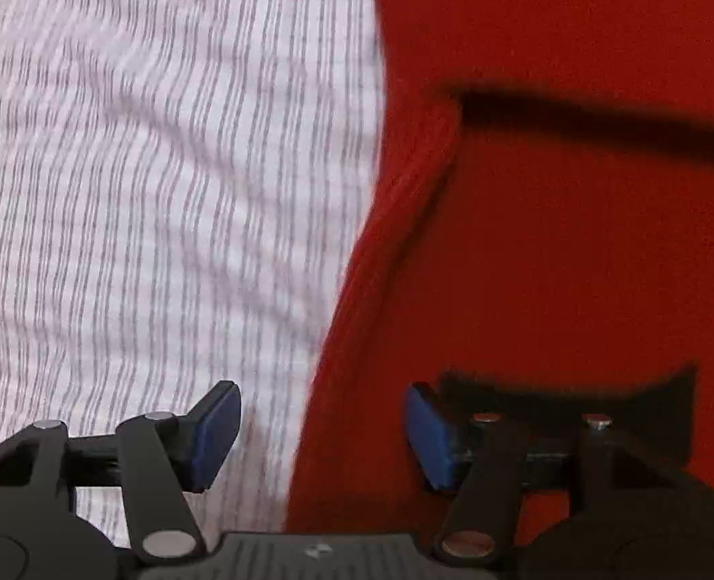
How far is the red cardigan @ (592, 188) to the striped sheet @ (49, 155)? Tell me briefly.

From the red cardigan @ (592, 188) to the striped sheet @ (49, 155) it is 0.252 m.

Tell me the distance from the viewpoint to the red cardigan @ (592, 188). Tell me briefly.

In this image, the depth of the red cardigan @ (592, 188) is roughly 0.209 m.

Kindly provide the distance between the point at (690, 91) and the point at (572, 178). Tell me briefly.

Straight-line distance, the point at (690, 91) to the point at (572, 178): 0.095 m.

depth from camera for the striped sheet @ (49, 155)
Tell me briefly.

The striped sheet @ (49, 155) is at a depth of 0.210 m.

